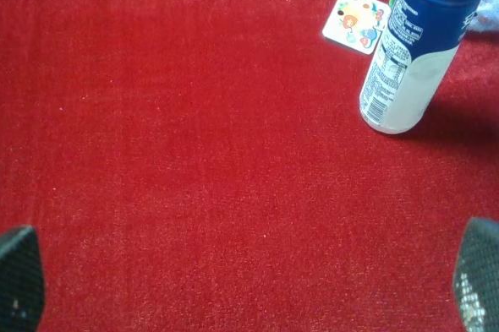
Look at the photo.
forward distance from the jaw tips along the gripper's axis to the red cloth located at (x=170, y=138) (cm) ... 28.1
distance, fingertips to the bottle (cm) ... 24.5
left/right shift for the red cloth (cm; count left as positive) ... +5.3
